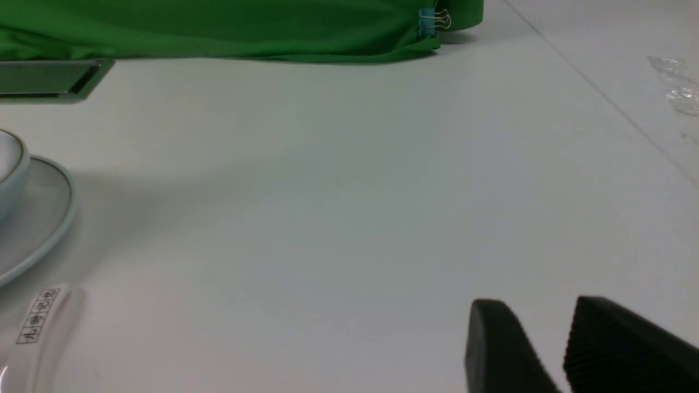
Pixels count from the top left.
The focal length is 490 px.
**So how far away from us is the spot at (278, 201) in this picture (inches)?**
roughly 15.2in

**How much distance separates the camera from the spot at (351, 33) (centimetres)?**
roughly 62.0cm

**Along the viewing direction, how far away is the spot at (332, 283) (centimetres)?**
roughly 31.5cm

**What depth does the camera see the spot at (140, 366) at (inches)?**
roughly 10.4in

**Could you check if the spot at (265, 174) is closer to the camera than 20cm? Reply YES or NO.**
NO

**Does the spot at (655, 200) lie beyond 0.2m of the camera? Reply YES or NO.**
YES

